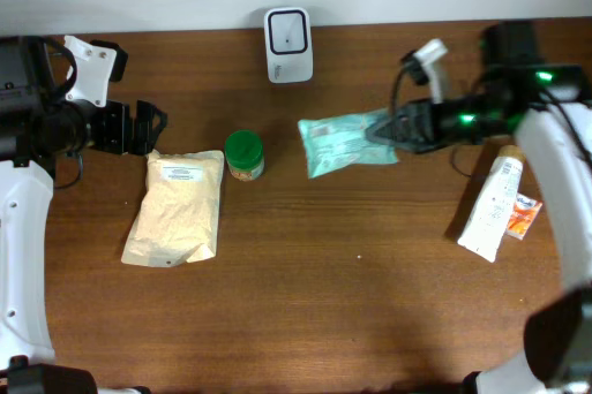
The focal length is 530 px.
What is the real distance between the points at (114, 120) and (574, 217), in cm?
50.1
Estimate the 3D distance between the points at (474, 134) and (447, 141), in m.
0.035
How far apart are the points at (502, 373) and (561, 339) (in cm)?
19.8
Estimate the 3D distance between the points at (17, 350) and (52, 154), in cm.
19.6
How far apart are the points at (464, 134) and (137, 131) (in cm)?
39.8
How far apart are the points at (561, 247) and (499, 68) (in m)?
0.229
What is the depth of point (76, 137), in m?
0.591
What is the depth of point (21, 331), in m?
0.407
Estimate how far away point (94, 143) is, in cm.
63.2
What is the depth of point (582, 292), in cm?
41.9
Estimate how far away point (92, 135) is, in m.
0.617
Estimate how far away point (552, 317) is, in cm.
46.1
